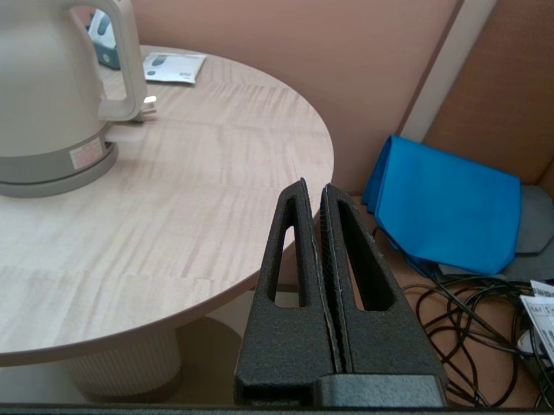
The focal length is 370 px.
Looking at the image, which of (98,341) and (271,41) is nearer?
(98,341)

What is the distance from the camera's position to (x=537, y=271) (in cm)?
74.5

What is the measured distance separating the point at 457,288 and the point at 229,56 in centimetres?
62.1

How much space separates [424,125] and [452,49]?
0.172 meters

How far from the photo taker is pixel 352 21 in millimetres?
676

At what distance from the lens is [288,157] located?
47.2 cm

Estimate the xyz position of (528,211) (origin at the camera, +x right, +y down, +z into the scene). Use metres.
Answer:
(0.546, 0.008, 0.781)

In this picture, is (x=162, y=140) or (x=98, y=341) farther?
(x=162, y=140)

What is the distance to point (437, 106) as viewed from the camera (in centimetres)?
79.6

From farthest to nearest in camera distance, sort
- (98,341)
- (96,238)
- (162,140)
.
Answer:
(162,140), (96,238), (98,341)

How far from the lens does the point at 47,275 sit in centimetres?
31.9

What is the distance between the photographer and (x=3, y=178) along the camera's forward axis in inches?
14.33

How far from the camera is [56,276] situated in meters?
0.318

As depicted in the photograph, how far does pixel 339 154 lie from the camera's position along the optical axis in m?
0.894

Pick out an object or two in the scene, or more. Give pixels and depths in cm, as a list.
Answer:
- kettle [17, 98]: 30.6 cm

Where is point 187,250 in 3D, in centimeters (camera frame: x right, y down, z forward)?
(-8.3, 4.0, 35.1)

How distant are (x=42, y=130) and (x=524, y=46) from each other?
2.496 ft

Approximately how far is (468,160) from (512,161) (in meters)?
0.125
